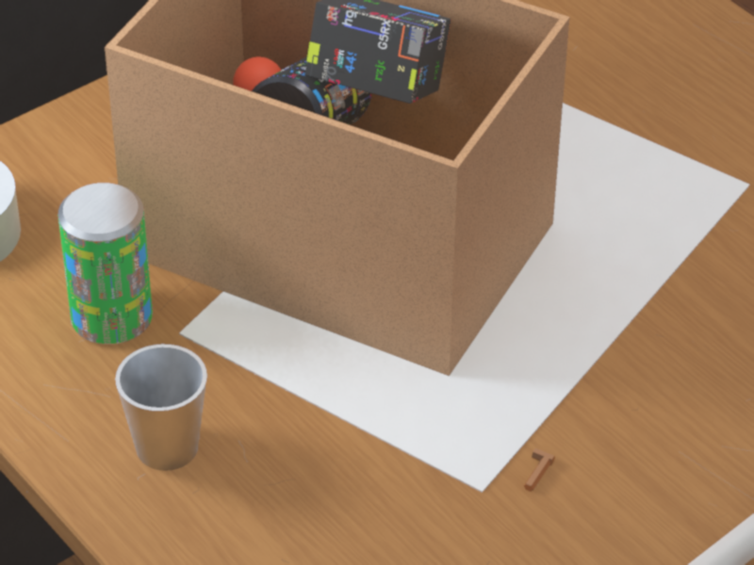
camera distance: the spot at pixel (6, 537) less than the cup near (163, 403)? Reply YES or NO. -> NO
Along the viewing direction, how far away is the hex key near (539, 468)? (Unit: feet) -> Approximately 5.9 feet.
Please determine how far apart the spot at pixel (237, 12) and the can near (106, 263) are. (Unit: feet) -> Somewhere around 0.9 feet.
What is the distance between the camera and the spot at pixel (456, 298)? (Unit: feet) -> Around 6.0 feet.
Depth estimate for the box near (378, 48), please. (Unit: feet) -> Maybe 6.0 feet.
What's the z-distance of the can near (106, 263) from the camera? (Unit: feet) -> Approximately 6.0 feet.
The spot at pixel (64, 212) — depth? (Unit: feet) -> Depth: 6.0 feet.
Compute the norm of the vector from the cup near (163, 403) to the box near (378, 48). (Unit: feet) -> About 1.0 feet apart.
